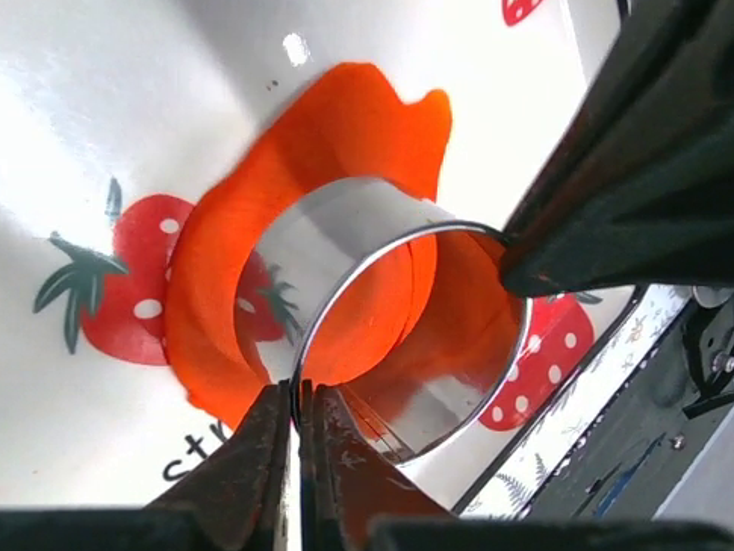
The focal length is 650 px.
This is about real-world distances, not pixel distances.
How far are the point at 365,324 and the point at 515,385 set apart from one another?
0.102 metres

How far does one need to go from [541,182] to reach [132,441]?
0.127 meters

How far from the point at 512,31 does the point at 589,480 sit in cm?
24.3

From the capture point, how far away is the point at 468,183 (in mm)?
237

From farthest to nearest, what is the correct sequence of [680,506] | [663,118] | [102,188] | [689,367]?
1. [680,506]
2. [689,367]
3. [102,188]
4. [663,118]

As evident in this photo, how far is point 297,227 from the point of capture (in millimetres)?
155

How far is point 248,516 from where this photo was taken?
0.071m

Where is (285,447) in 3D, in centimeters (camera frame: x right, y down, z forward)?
(-1.3, 2.7, 9.9)

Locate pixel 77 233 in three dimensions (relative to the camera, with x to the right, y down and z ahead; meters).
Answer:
(-0.071, -0.010, 0.155)

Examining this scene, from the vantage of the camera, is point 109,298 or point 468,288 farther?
point 468,288

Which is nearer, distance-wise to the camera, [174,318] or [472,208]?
[174,318]

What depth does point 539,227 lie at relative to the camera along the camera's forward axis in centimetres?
13.7

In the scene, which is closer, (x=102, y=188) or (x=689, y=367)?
(x=102, y=188)

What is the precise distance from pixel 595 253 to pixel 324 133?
91mm

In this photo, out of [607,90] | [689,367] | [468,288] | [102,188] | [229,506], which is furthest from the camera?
[689,367]

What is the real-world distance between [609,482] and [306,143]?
0.283m

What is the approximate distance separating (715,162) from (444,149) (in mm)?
125

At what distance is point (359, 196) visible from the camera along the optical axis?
0.155 metres

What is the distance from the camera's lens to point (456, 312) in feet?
0.622

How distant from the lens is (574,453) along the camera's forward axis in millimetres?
339

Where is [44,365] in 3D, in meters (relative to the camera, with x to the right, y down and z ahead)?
(-0.081, 0.023, 0.156)

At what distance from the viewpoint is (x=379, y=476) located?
3.43 inches

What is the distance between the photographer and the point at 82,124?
15.0 centimetres
